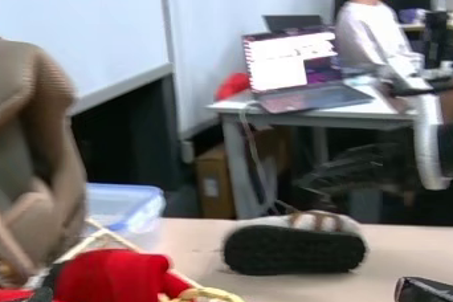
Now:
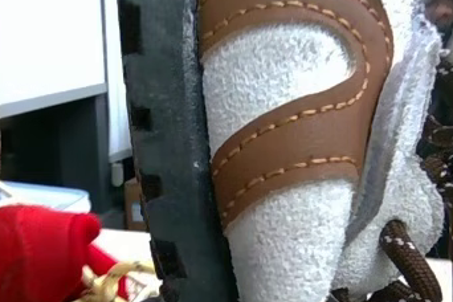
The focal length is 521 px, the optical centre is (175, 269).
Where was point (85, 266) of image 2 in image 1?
[160, 294]
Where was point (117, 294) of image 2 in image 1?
out of view
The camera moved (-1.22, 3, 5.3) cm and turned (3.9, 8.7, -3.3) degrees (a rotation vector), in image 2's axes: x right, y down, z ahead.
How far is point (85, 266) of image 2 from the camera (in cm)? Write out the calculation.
Match in image 1: (160, 294)
Lens distortion: small
Corrected for the turn = (160, 294) rotated by (-3.9, -8.7, 3.3) degrees = (77, 327)
Shift in y = 327 - 266 = 61 px
Pixels from centre = 327 - 269 = 58 px
Depth = (focal length · move down - pixels from centre · move ahead) / shift = (521 · 3 - 58 · 5.3) / 61 = (1563 - 307.4) / 61 = 1255.6 / 61 = 20.6 cm
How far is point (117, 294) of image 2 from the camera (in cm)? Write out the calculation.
Match in image 1: out of view, so can't triangulate
Depth by eye ≈ 21.7 cm
